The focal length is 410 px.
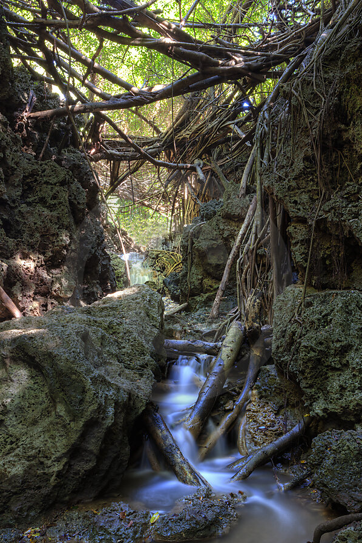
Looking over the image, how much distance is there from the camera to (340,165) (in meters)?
3.78

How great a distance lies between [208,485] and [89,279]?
3541 millimetres

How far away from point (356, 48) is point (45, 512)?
14.1ft

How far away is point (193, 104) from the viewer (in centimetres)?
929

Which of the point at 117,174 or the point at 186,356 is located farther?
the point at 117,174

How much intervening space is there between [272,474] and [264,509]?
461 millimetres

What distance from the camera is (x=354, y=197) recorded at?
3.59 meters

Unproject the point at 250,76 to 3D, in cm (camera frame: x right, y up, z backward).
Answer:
(101, 280, -592)

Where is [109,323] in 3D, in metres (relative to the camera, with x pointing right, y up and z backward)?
(-0.72, -0.53, -4.09)

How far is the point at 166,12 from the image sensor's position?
777 centimetres

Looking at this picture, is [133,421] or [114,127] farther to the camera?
[114,127]

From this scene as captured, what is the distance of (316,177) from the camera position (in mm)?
3953

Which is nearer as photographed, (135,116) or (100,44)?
(100,44)

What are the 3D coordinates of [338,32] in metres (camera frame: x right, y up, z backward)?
(1.51, 2.30, -3.96)

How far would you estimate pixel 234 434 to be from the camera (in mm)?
3884

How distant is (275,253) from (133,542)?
130 inches

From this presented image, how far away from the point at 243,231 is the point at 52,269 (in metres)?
2.90

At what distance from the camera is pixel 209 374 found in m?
4.41

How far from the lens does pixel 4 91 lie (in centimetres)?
456

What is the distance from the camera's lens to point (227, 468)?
3.43 meters

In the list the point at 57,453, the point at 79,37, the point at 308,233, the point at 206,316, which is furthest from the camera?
the point at 206,316

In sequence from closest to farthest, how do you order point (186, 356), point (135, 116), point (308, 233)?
1. point (308, 233)
2. point (186, 356)
3. point (135, 116)

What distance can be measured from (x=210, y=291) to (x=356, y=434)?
19.0ft
